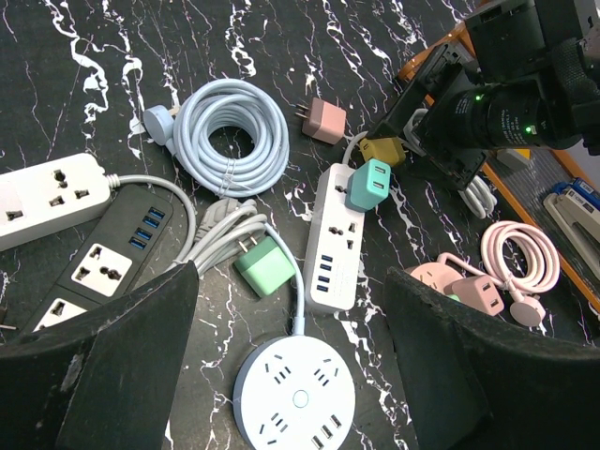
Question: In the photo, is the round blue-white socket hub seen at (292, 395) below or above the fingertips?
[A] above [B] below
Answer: B

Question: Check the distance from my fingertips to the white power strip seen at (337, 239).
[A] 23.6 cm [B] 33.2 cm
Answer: A

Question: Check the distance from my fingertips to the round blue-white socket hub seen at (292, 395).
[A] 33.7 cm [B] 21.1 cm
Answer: B

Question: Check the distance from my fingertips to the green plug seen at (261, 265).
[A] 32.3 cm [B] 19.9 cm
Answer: B

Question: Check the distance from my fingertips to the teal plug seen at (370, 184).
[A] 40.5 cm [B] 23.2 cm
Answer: B

